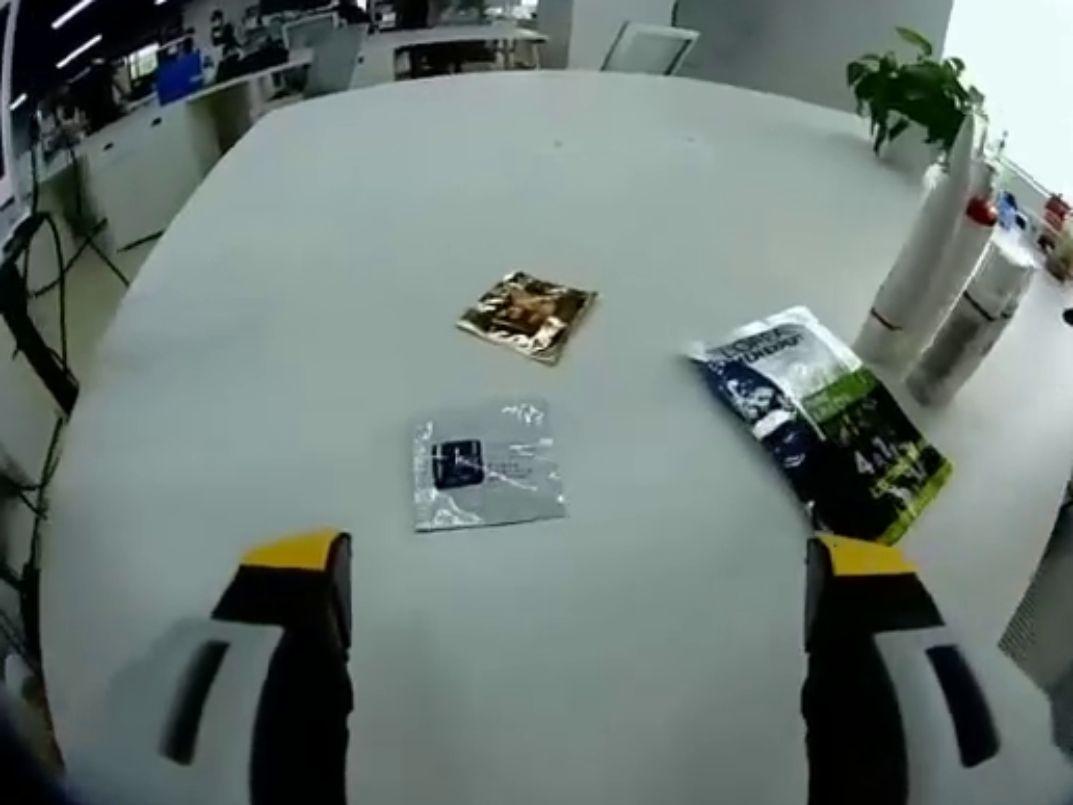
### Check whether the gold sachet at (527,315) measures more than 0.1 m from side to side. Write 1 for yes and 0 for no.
0

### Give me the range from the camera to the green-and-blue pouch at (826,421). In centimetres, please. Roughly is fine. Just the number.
21

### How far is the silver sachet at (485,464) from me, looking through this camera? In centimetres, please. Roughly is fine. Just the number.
19

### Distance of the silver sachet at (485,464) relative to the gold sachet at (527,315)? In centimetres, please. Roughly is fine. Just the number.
10

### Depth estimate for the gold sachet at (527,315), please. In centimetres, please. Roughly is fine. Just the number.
26

